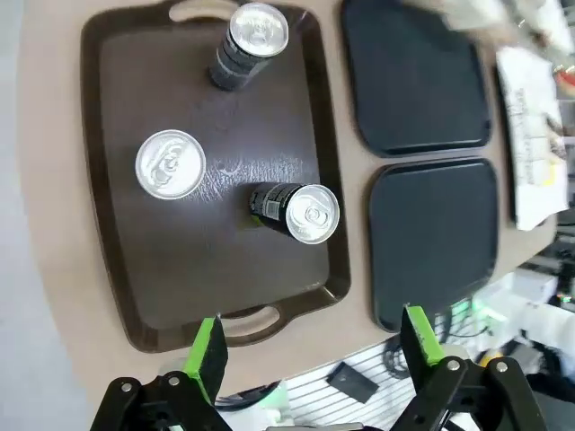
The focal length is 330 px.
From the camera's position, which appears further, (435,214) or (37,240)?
(435,214)

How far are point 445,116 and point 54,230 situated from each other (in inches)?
23.40

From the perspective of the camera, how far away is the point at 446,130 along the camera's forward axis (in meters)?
0.497

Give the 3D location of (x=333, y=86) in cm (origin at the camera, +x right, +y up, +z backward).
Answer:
(6.2, 17.8, -40.8)

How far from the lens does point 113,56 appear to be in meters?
0.294

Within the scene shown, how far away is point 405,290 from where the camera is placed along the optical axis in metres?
0.495

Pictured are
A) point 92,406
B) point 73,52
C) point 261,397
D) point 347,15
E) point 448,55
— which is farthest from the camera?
point 261,397

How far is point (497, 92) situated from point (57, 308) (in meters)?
0.848

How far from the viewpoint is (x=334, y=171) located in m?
0.398

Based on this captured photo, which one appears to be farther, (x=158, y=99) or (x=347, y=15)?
(x=347, y=15)

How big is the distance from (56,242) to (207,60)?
0.885 feet

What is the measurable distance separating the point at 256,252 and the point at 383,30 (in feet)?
1.248

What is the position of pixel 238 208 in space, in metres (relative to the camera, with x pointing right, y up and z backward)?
(-0.056, 0.013, -0.374)

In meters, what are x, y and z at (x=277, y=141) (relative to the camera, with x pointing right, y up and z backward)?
(-0.012, 0.094, -0.382)

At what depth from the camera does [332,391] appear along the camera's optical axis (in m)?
0.665

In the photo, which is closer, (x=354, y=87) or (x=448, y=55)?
(x=354, y=87)

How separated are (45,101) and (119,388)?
0.336 meters

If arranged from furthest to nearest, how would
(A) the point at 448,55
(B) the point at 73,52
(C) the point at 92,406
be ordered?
(A) the point at 448,55 → (C) the point at 92,406 → (B) the point at 73,52

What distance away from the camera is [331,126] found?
386 mm

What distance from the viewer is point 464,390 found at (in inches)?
3.24

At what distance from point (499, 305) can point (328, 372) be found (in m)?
0.580

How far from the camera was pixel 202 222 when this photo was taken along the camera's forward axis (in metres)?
0.360

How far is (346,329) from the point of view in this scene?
461mm
